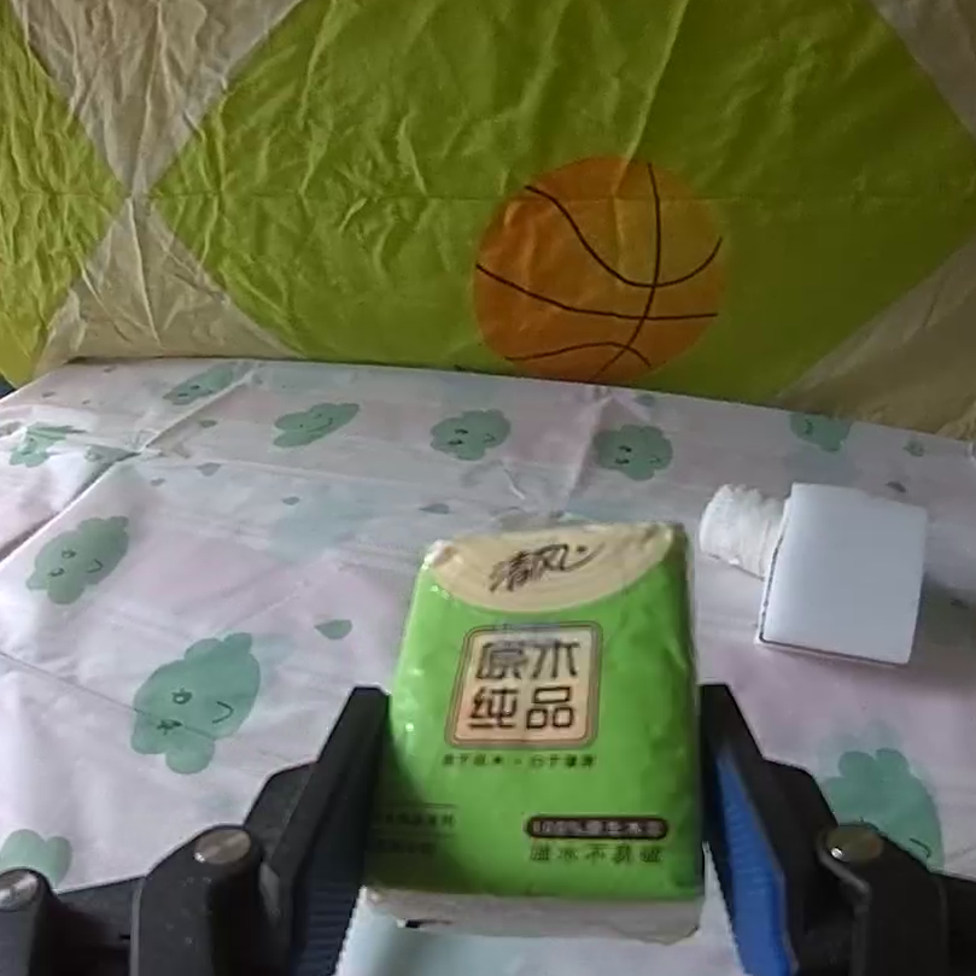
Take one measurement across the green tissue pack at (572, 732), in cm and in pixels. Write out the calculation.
True size: about 4.5 cm
Edge pixels: (391, 732), (696, 732)
Size in pixels = 696 - 391 = 305 px
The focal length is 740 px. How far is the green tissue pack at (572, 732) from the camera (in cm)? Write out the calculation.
Depth = focal length * true size / size in pixels = 740 * 4.5 / 305 = 10.9 cm
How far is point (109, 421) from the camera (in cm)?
41.9
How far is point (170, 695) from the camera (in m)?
0.226
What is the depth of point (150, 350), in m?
0.504
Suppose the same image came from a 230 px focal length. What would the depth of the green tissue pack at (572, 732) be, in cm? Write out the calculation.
Depth = focal length * true size / size in pixels = 230 * 4.5 / 305 = 3.4 cm
